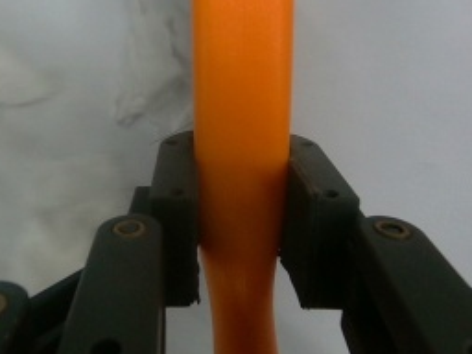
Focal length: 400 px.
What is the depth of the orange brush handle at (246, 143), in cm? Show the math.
Real span ~ 2.1 cm
Edges: (194, 143), (288, 143)
Apparent span = 288 - 194 = 94 px
Depth = focal length * real span / apparent span = 400 * 2.1 / 94 = 8.9 cm
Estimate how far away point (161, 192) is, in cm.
7.8
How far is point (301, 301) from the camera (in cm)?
8.1
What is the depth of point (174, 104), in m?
0.157
